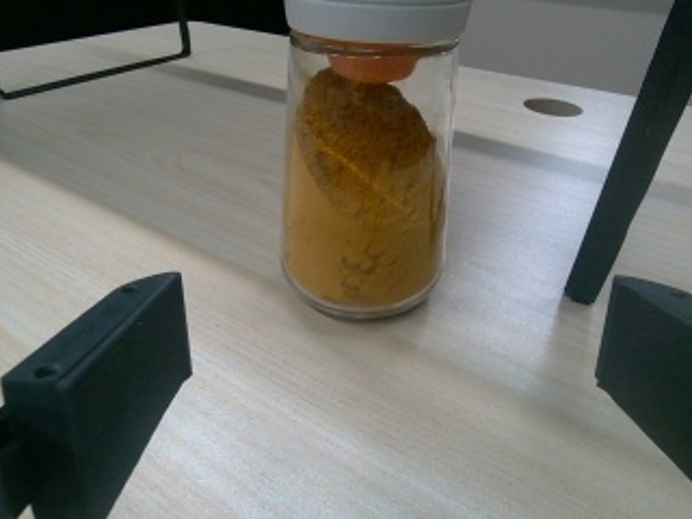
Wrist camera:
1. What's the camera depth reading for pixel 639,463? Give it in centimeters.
13.5
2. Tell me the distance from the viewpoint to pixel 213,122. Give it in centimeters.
33.2
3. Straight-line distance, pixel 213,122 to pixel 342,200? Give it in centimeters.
21.5
